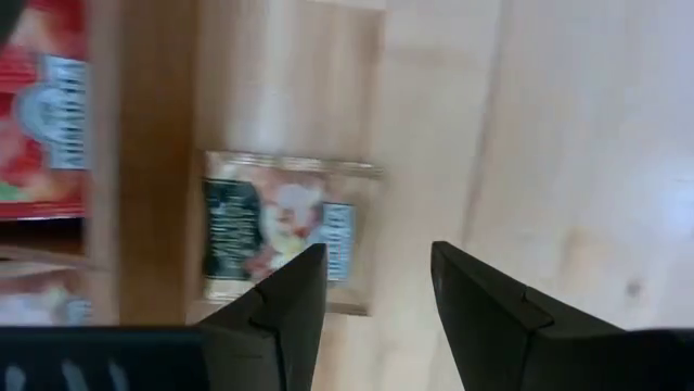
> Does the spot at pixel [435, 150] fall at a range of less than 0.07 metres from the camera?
No.
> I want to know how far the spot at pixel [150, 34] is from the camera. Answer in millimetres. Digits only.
103
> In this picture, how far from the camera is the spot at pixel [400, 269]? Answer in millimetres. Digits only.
150
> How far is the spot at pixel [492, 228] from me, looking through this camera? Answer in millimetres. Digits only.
147
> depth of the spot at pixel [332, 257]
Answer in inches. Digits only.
5.8
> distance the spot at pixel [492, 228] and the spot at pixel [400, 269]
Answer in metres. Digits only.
0.042
